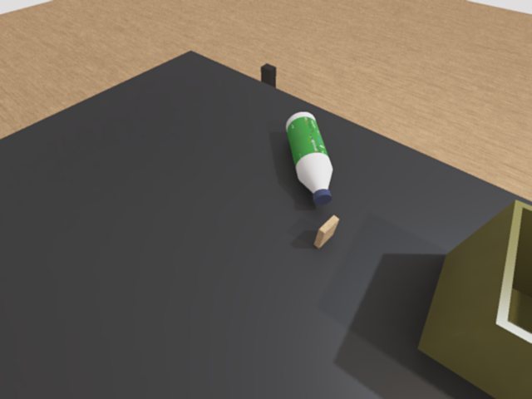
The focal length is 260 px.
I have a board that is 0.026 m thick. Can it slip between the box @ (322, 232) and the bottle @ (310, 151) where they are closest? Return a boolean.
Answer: True
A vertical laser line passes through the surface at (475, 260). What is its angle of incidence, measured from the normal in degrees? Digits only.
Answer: 90
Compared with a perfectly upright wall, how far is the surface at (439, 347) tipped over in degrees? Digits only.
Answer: 0
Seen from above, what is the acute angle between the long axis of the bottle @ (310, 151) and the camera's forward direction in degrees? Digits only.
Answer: 7
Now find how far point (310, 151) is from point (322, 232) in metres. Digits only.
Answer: 0.160
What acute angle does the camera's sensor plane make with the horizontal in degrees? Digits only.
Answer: 37
